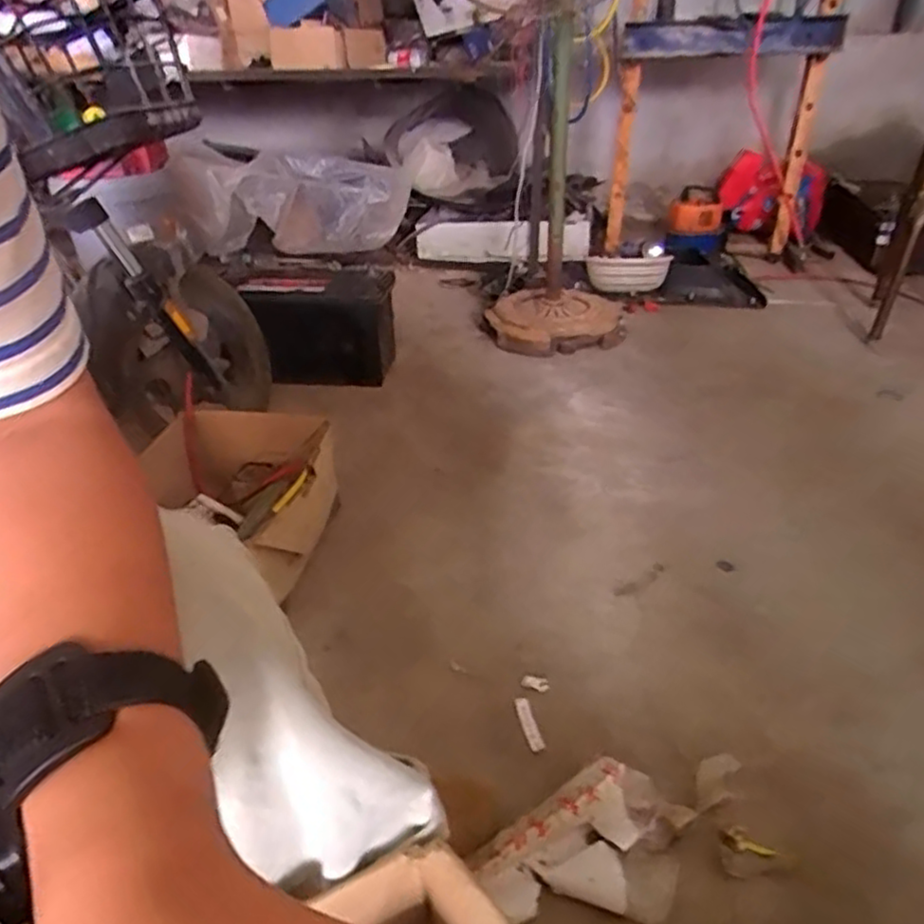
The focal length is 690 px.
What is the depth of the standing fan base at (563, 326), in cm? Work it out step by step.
Endpoints: (486, 321), (623, 321)
Actual span ~ 34.5 cm
Apparent span = 623 - 486 = 137 px
Depth = focal length * actual span / apparent span = 690 * 34.5 / 137 = 173.8 cm
